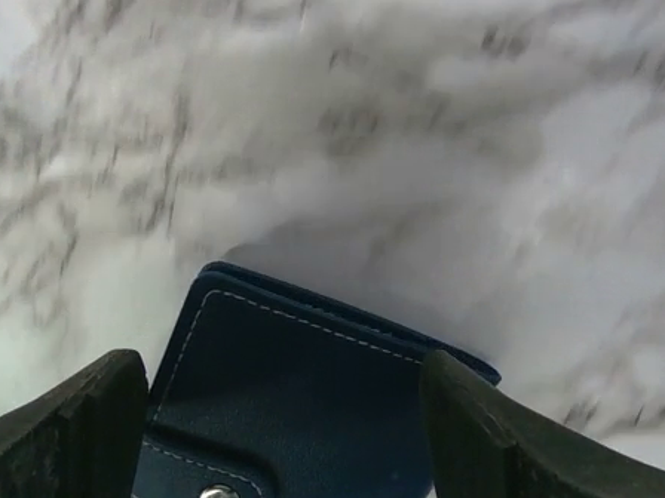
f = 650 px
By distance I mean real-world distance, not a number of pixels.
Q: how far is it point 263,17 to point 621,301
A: 106mm
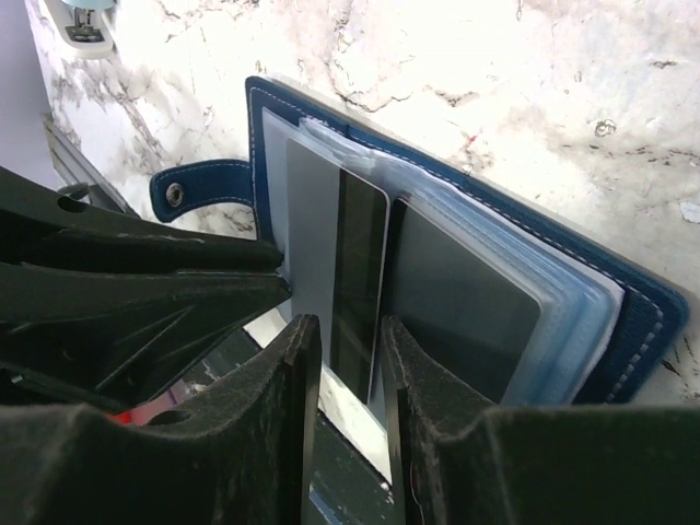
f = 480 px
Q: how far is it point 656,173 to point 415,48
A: 68mm
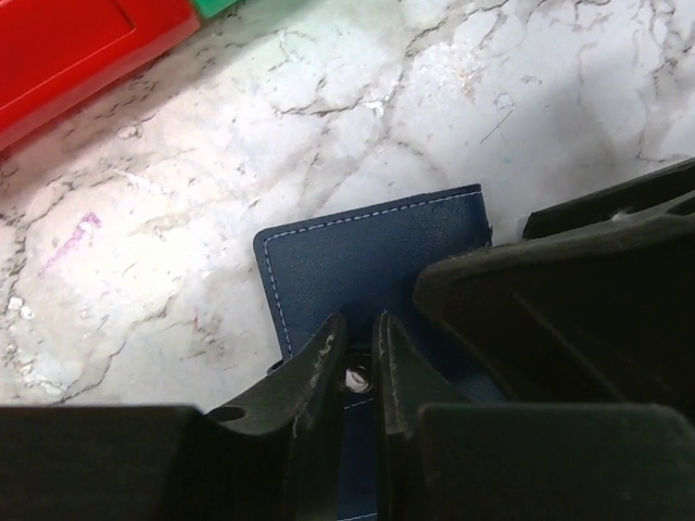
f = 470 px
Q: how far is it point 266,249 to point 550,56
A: 125mm
